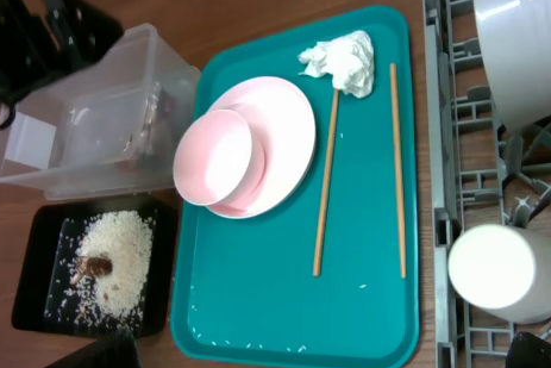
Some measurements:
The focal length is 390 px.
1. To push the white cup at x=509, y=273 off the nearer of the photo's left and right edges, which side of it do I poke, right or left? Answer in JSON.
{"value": "left"}
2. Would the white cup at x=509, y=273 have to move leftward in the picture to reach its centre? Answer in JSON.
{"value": "yes"}
